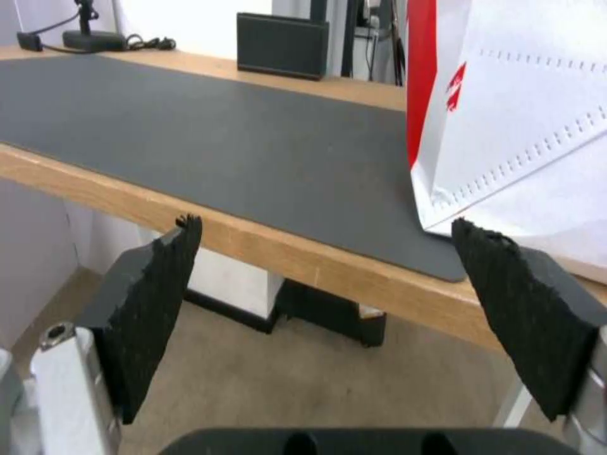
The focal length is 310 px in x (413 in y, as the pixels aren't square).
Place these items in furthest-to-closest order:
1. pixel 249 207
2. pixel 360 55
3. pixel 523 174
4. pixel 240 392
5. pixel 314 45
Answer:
pixel 360 55
pixel 240 392
pixel 314 45
pixel 249 207
pixel 523 174

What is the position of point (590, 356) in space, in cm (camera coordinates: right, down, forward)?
(7.1, 2.4, 7.6)

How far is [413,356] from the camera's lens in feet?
4.307

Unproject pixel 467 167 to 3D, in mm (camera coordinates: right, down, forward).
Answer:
(115, -32, 214)

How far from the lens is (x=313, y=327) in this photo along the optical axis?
4.522ft

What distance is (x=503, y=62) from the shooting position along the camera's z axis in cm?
19.3

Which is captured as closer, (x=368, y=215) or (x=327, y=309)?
(x=368, y=215)

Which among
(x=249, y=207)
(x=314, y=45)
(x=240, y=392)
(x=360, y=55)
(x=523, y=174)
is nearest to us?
(x=523, y=174)

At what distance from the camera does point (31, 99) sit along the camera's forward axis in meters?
0.443

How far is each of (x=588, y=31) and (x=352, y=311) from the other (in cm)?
124.5

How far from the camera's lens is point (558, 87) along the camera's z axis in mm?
184

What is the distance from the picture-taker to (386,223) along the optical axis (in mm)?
261

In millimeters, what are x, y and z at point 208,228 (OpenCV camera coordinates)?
(-79, 0, 257)

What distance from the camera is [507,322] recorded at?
9.8 cm

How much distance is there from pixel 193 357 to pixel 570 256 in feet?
4.105

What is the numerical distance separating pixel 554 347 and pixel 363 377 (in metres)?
1.227

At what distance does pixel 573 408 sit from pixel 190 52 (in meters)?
1.069

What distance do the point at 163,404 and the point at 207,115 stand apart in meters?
0.928

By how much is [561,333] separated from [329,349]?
1.276m

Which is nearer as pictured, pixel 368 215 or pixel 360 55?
pixel 368 215

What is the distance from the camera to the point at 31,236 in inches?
47.26

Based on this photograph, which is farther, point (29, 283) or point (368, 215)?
point (29, 283)

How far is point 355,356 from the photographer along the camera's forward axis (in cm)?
129.1
